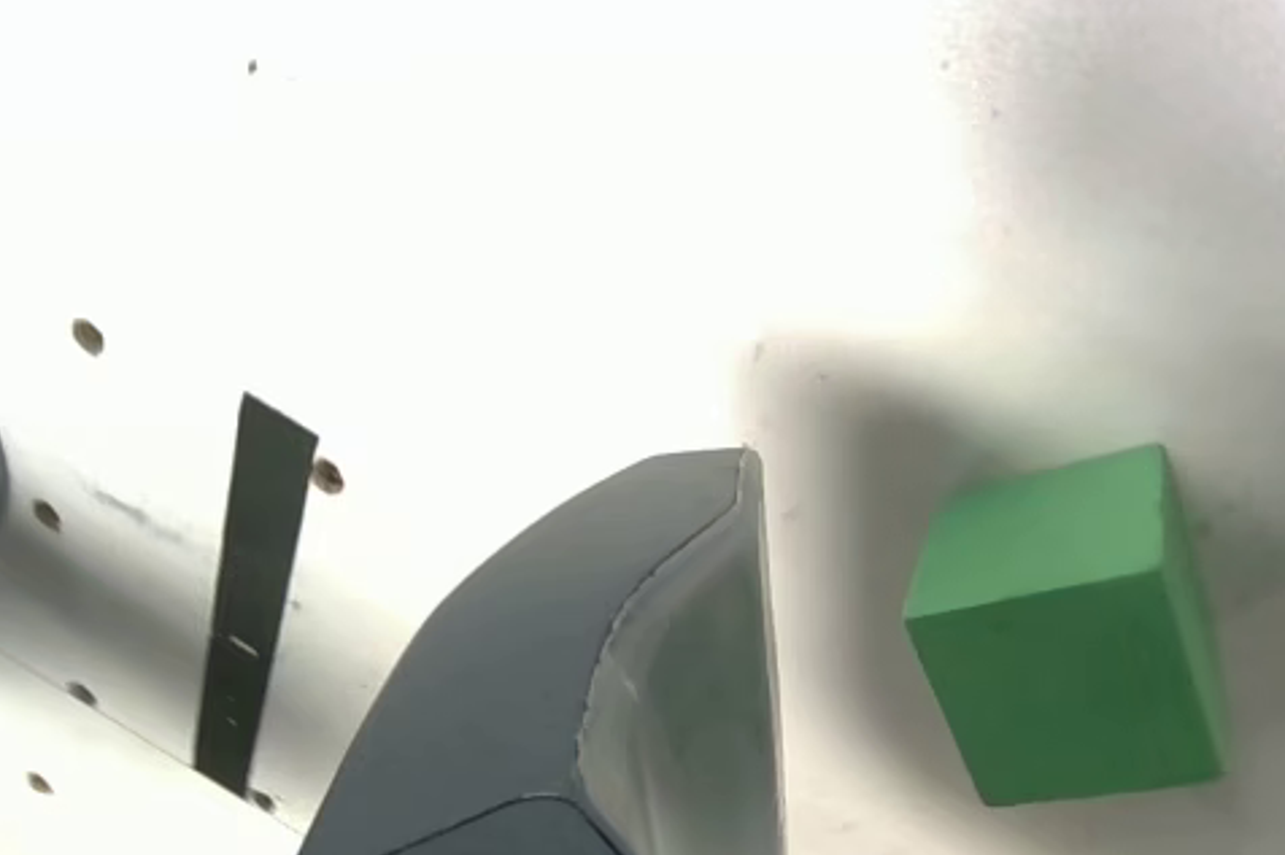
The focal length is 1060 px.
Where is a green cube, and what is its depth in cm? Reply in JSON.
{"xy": [1073, 624], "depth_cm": 15.4}
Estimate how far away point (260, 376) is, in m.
0.230
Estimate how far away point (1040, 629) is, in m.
0.156
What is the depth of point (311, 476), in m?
0.242
